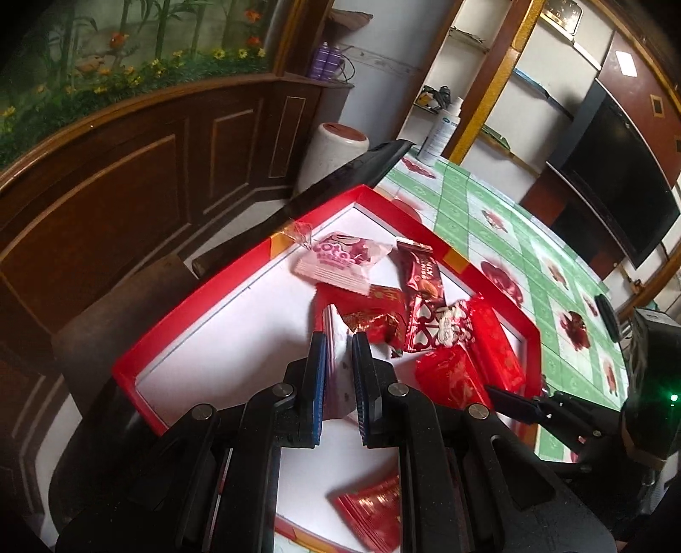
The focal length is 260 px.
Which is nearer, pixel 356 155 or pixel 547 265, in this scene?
pixel 547 265

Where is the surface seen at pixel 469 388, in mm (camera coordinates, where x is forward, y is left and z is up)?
(146, -87, -72)

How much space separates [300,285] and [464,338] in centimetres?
13.8

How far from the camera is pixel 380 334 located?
0.548 ft

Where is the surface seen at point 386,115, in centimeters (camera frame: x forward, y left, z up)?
(135.8, -29.6, 99.2)

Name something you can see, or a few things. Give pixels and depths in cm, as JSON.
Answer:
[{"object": "pink-white packet", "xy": [336, 264], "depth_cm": 18.1}, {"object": "dark wooden cabinet", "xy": [128, 192], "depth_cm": 56.7}]

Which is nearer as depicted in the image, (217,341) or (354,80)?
(217,341)

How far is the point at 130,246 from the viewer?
679 millimetres

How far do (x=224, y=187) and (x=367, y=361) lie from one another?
119.0 cm

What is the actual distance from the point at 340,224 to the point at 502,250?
30.3 cm

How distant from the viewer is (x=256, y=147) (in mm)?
1133

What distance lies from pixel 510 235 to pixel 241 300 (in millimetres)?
504

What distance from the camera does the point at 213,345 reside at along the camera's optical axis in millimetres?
137

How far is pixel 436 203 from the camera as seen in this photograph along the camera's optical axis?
38.7 centimetres

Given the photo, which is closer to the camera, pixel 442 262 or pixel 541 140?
pixel 442 262

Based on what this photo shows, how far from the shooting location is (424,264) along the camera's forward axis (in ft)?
0.742

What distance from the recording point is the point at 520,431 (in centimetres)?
15.8

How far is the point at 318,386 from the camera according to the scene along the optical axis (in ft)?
0.265
